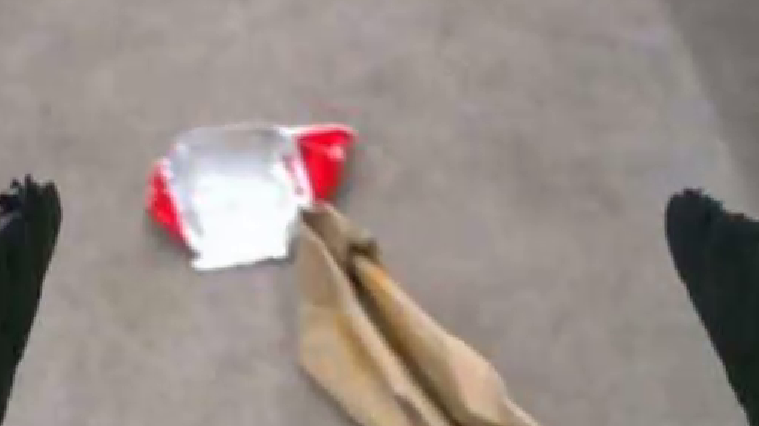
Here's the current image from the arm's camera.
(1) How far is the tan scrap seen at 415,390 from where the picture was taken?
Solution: roughly 38.7 cm
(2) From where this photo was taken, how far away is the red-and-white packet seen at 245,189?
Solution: roughly 52.2 cm
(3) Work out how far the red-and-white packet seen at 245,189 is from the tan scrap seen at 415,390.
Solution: roughly 18.8 cm
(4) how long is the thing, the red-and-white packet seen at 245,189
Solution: roughly 14.0 cm
